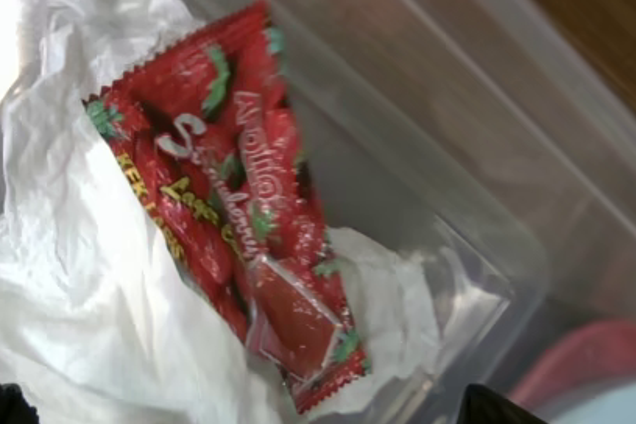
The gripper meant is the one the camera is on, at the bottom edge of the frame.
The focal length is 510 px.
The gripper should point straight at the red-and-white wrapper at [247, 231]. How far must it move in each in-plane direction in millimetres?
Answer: Right: 1 millimeter, then up: 9 millimeters
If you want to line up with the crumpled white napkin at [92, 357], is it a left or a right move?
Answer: Left
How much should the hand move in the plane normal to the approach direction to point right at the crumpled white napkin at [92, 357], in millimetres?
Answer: Left: 45 millimeters, down: 27 millimeters
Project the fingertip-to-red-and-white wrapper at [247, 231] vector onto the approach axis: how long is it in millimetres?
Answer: 58 millimeters
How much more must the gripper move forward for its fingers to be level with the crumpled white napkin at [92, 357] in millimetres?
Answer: 47 millimeters
